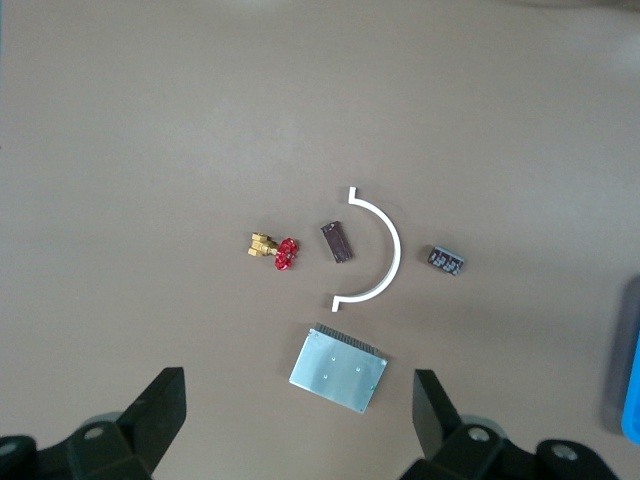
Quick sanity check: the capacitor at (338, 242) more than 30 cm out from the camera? Yes.
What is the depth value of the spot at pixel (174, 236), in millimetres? Maybe 653 mm.
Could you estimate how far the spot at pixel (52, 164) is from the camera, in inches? Its depth is about 26.0 in.
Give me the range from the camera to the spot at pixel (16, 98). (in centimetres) Approximately 65.3 cm.
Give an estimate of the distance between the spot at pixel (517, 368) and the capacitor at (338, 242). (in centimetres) Somewhere around 35.3 cm.
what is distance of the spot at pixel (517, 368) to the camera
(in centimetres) Depth: 61.9 cm.
